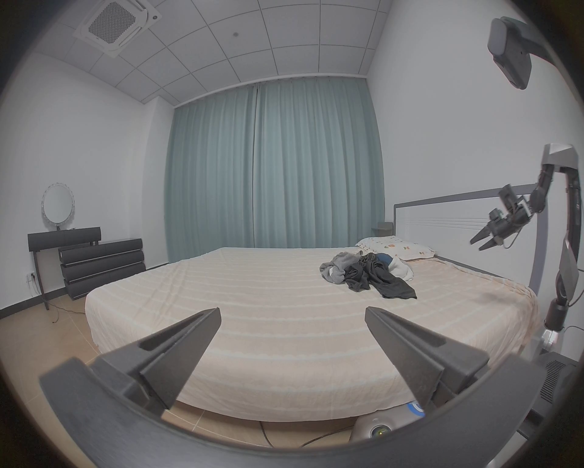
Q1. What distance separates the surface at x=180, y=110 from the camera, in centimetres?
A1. about 202.8 cm

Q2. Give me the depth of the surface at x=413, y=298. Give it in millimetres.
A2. about 472 mm

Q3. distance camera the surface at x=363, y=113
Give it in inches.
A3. about 68.3 in

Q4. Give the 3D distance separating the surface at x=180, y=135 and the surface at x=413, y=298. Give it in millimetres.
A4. about 3395 mm

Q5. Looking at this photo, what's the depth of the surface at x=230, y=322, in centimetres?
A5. about 41.7 cm

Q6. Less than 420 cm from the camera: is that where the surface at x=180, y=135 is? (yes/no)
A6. yes

